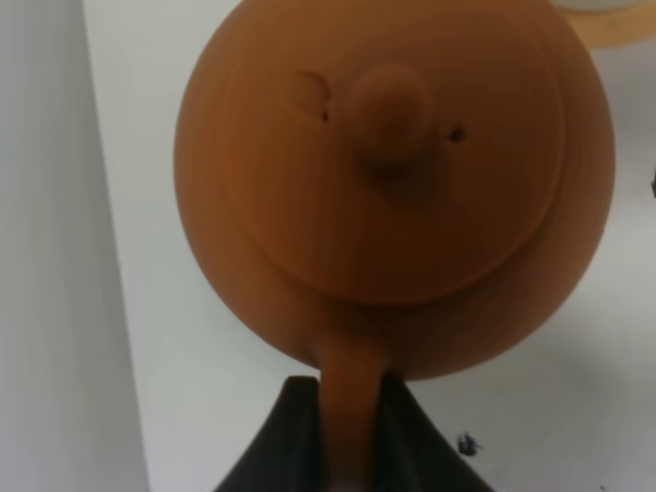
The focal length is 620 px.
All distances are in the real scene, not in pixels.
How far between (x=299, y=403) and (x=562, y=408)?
126 mm

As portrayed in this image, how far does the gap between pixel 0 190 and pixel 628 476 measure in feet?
1.23

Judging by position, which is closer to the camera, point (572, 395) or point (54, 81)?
point (572, 395)

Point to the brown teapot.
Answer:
[395, 185]

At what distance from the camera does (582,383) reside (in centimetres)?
19.6

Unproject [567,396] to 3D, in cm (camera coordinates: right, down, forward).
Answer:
(7.4, 4.7, 20.0)

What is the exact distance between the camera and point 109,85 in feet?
1.16

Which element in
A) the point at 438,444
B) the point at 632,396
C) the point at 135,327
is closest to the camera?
the point at 438,444

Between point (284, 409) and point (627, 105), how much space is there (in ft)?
0.45

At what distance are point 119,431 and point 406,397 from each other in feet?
1.16

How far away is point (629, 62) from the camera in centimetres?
17.8

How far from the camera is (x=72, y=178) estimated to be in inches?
16.54

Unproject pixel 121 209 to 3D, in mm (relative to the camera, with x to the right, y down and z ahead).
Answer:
(-120, -23, 355)

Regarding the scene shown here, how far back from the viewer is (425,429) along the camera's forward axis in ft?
0.32

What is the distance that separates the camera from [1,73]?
396 mm

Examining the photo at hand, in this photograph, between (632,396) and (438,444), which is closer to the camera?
(438,444)

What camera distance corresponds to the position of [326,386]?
10.0 cm

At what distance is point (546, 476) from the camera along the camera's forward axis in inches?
8.07
